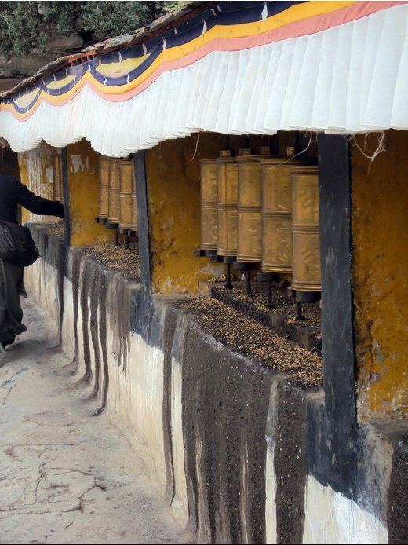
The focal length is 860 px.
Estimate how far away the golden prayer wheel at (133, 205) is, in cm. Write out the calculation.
Edges: (134, 178), (134, 231)
Actual span ≈ 36.3 cm
Span in pixels = 231 - 178 = 53 px
Depth = focal length * actual span / span in pixels = 860 * 36.3 / 53 = 589.0 cm
